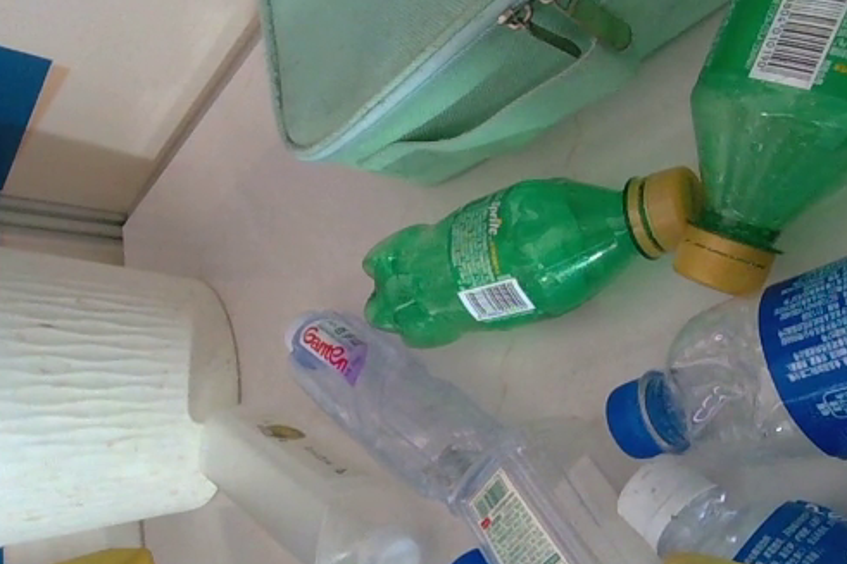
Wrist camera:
Reading the image from its top edge downward, does the translucent white bottle at column 834, row 363 come after the yellow cap at column 718, row 263?
yes

To push the green bottle at column 806, row 92 off the nearer of the photo's left and right edges, which side of it do I poke, right or left?
left

